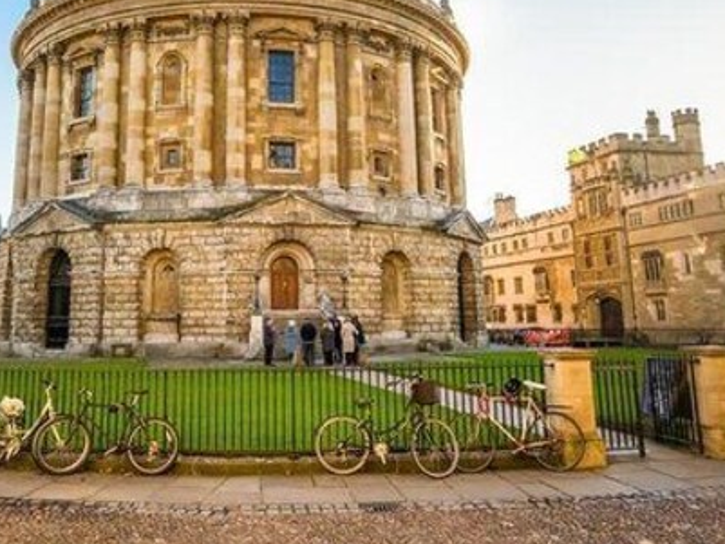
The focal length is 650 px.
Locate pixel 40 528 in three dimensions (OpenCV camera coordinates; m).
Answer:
(-3.48, 2.71, 7.01)

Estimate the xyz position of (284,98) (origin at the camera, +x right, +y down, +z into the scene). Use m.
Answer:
(-3.53, -7.80, 27.75)

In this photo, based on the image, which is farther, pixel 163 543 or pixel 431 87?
pixel 431 87

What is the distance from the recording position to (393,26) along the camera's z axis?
29.5m

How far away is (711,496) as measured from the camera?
29.4 ft

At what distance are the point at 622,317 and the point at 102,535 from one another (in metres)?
46.2

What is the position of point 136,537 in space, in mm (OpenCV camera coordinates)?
(-2357, 2683, 6819)

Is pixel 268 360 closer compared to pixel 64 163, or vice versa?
pixel 268 360

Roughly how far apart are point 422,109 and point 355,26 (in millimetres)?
5422

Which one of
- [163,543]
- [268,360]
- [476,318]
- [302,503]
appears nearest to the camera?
[163,543]

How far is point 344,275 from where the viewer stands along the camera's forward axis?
1012 inches

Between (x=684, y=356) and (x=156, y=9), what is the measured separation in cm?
2404

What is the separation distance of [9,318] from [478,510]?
88.2 feet

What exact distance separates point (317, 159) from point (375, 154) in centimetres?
346

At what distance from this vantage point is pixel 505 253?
6032 centimetres

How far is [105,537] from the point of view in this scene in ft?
22.3

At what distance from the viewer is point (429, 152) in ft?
103

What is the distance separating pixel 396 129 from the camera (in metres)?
29.9

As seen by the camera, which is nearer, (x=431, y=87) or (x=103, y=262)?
(x=103, y=262)

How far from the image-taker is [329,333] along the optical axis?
21533 millimetres

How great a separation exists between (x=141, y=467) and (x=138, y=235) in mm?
17533

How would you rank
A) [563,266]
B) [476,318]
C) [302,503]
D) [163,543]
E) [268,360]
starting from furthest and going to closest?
[563,266] → [476,318] → [268,360] → [302,503] → [163,543]

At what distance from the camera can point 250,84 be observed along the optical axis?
88.0ft
